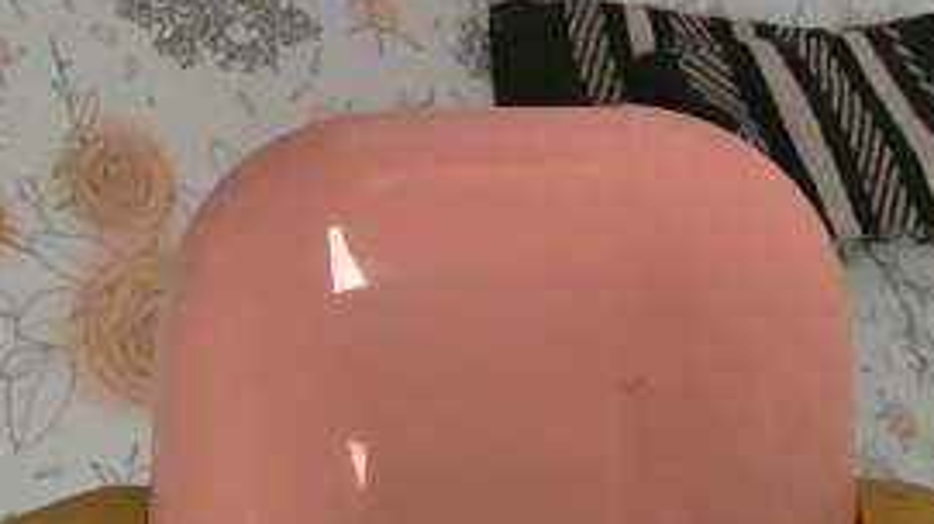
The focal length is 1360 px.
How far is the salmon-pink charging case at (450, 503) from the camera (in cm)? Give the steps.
True span ≈ 4.2 cm
Edges: (153, 503), (853, 503)
Apparent span = 853 - 153 = 700 px
Depth = focal length × true span / apparent span = 1360 × 4.2 / 700 = 8.2 cm
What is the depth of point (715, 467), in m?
0.078
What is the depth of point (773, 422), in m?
0.080
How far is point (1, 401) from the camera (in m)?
0.310
